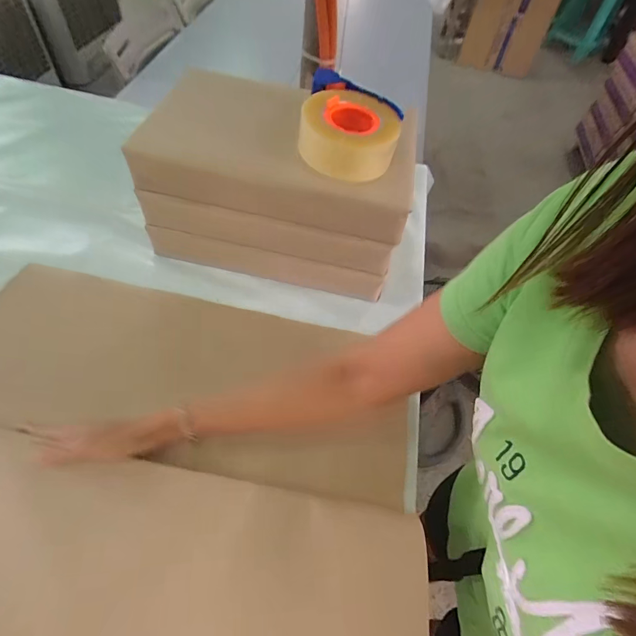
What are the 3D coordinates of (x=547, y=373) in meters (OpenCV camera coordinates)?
(0.135, 0.033, 0.224)

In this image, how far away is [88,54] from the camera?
1.469 meters

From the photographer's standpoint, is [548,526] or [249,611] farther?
[249,611]

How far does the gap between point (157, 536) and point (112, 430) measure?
117mm

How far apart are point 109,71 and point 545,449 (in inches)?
78.00

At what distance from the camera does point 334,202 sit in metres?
0.493

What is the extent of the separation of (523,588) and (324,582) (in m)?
0.181

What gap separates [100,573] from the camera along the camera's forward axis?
1.131 feet

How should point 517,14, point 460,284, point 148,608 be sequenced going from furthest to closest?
point 517,14
point 148,608
point 460,284

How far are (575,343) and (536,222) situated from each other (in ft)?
0.287

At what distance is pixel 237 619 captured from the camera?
1.080 ft

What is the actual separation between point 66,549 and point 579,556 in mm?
414

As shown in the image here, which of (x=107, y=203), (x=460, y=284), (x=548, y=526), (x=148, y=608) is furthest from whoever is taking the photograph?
(x=107, y=203)

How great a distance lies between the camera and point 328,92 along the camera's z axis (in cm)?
48.9

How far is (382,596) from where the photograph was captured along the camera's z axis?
0.346m

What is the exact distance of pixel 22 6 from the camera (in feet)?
3.917

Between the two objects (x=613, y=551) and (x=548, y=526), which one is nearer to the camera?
(x=613, y=551)

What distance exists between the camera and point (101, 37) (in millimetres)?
1465

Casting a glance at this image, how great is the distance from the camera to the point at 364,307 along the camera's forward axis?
62.5 centimetres

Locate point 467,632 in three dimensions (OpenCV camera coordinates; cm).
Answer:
(17.5, 36.8, 44.3)

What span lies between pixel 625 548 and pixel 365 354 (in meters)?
0.233

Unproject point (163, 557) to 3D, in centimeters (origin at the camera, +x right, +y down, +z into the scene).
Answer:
(-14.4, 22.3, 35.4)

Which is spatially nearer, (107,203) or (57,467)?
(57,467)
